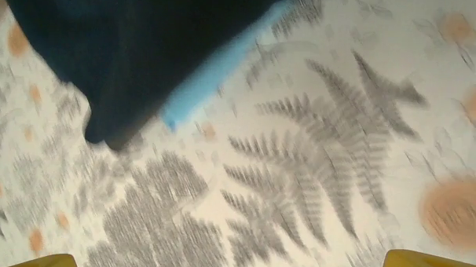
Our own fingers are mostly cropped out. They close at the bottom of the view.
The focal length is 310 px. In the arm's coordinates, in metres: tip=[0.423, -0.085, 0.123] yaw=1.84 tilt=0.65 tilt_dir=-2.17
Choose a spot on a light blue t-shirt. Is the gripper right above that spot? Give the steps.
Light blue t-shirt: pixel (217, 71)
Spot straight below the gripper: (307, 212)
Error right in the image ~ -0.052 m
Error up in the image ~ 0.092 m
Image right, in the arm's axes = (cos(yaw), sin(yaw)) = (cos(1.84), sin(1.84)) = (-0.266, 0.964)
Image up, in the arm's axes = (-sin(yaw), cos(yaw)) = (-0.964, -0.266)
Move = error right * image right + error up * image up = -0.052 * (-0.266, 0.964) + 0.092 * (-0.964, -0.266) = (-0.075, -0.075) m
New position = tip + move = (0.423, -0.085) + (-0.075, -0.075) = (0.348, -0.160) m
Length of the move = sqrt((-0.075)**2 + (-0.075)**2) = 0.106 m
Lined up (within 0.02 m)? 0.106 >= 0.02, so no
